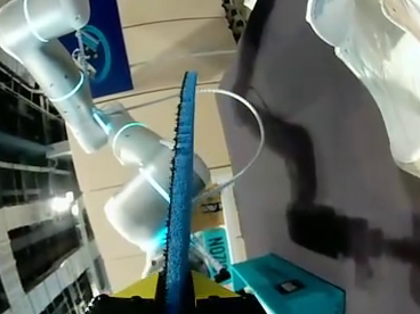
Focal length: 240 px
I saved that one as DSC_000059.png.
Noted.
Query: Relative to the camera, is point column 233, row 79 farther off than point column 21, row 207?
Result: No.
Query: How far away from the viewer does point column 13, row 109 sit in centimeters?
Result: 501
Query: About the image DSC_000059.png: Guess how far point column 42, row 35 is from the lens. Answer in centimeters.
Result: 32
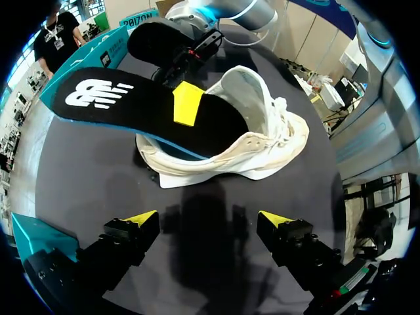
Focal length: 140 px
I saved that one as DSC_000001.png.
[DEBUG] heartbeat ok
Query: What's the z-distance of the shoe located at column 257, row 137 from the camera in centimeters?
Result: 13
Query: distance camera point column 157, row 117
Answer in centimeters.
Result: 11
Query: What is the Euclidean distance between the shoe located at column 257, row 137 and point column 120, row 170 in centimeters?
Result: 23
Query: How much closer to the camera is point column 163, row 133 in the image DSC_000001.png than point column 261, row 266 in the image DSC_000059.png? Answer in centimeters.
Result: 48
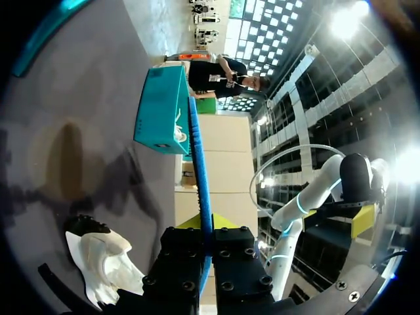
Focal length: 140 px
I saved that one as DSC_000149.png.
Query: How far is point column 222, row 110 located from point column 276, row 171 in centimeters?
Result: 486
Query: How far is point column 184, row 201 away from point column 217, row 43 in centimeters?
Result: 646
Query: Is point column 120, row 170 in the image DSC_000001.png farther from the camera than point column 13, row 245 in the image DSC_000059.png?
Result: No.
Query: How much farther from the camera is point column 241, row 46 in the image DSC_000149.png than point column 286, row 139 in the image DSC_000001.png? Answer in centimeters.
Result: 464
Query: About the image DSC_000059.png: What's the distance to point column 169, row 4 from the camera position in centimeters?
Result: 219
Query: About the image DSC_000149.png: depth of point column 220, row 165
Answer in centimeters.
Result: 251
